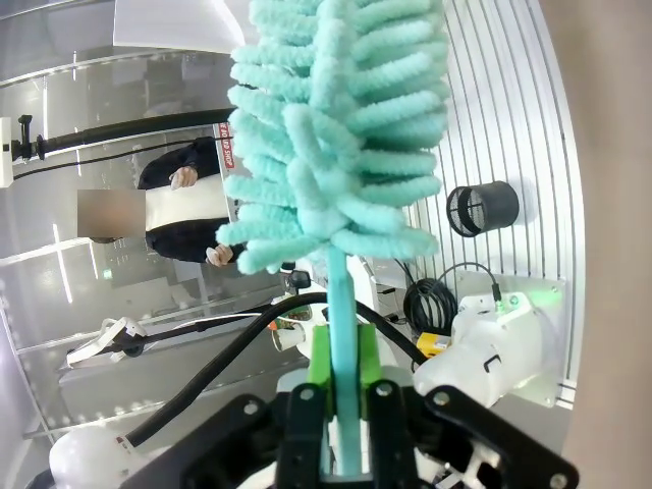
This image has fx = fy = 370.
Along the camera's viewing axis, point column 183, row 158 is 58.0 inches out.
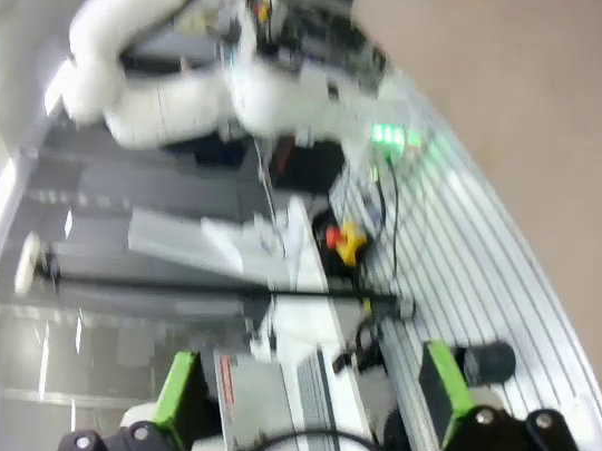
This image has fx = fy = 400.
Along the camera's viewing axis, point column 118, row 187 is 141.7 inches out.
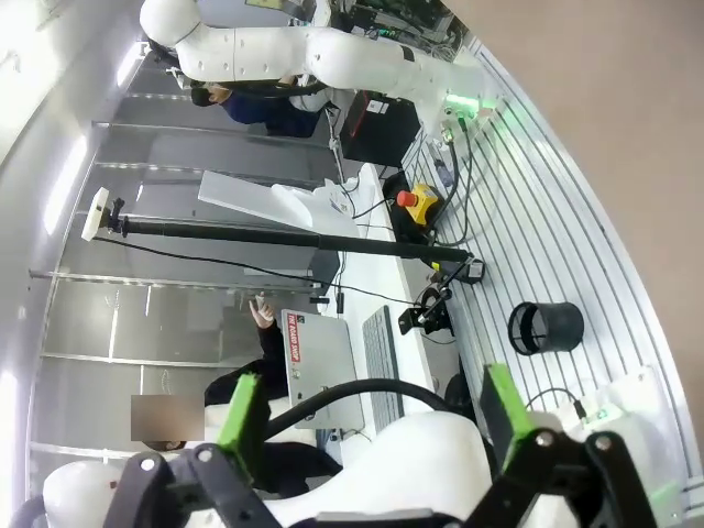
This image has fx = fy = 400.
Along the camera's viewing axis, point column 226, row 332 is 106.2 inches out.
